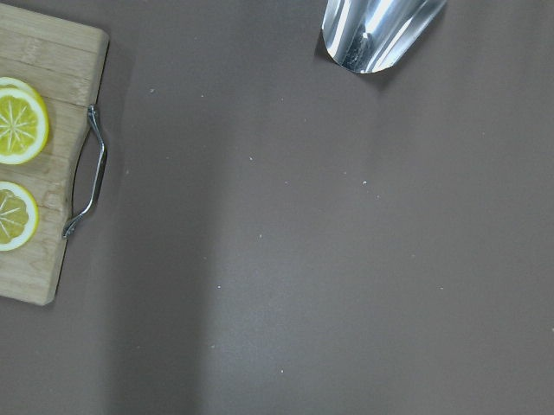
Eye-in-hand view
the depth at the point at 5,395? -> Looks like 36.5 centimeters.
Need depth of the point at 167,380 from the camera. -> The point at 167,380 sits about 36.7 centimeters away.
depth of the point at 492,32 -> The camera is 34.4 centimeters from the point at 492,32.
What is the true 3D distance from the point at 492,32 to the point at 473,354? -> Approximately 28.9 centimeters.
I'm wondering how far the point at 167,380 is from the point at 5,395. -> It comes to 15.0 centimeters.
